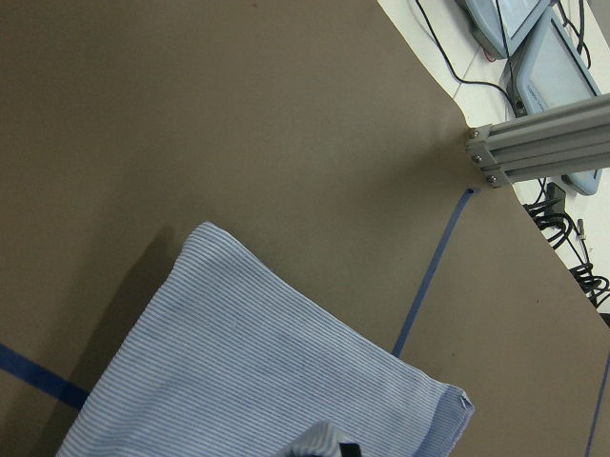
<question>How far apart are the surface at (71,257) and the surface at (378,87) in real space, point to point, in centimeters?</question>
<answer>approximately 29.6 centimeters</answer>
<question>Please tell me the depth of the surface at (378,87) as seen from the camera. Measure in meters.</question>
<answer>approximately 0.411 meters</answer>
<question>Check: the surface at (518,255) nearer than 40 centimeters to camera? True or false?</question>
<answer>false</answer>
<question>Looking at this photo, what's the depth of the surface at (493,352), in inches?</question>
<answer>approximately 19.0 inches</answer>
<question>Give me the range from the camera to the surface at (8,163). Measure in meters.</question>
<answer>approximately 0.239 meters</answer>
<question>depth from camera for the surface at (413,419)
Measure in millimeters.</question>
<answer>approximately 397 millimeters</answer>
